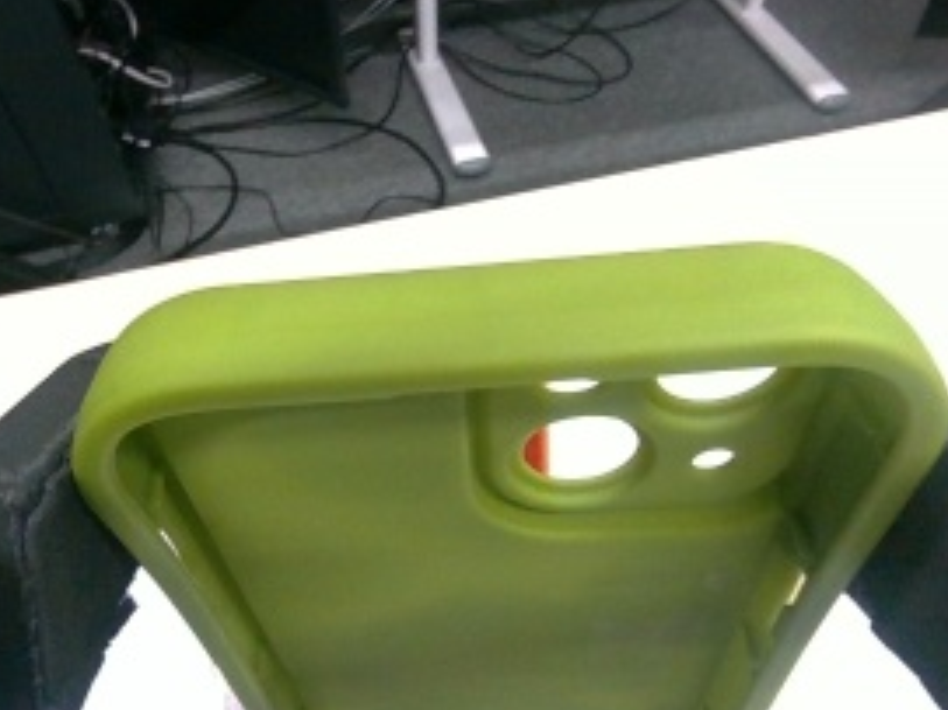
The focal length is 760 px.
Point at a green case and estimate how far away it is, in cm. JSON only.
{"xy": [439, 599], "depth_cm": 9.3}
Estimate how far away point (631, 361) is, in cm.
5.9
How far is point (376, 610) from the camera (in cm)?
9.4
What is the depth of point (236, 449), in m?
0.074
